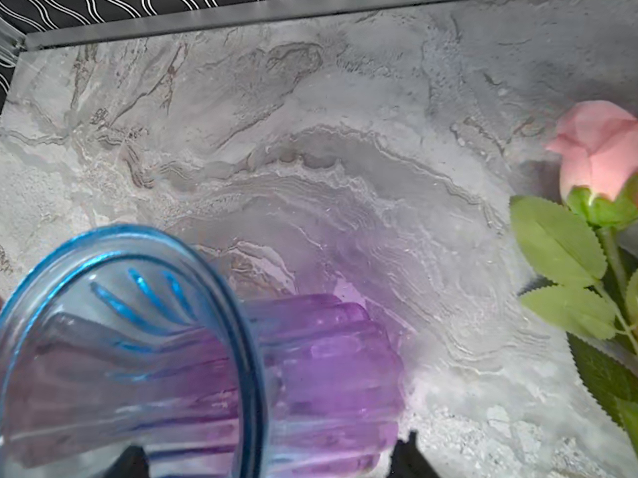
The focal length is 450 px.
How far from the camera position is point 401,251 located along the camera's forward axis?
32.6 cm

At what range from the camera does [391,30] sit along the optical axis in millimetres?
368

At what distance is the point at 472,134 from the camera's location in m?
0.329

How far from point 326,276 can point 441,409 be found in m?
0.111

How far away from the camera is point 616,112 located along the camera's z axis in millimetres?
259

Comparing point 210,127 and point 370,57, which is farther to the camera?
point 210,127

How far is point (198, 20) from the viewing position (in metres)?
0.452

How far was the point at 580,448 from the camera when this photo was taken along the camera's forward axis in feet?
0.898

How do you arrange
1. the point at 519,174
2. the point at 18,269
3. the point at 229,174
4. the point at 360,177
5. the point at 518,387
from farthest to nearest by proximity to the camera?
the point at 18,269 > the point at 229,174 > the point at 360,177 > the point at 519,174 > the point at 518,387

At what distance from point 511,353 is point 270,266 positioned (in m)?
0.174

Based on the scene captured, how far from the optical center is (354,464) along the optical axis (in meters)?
0.283

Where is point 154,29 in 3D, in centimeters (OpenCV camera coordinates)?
(-18.3, -21.6, 47.0)

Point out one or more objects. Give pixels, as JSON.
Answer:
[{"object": "blue-to-purple vase", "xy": [121, 380]}]

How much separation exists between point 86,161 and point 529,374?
0.426 m

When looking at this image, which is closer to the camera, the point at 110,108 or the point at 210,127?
the point at 210,127

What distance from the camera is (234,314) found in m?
0.116

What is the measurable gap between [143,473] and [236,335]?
0.038 metres

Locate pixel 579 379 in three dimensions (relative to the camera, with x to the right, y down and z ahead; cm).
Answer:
(14.8, 7.5, 28.2)
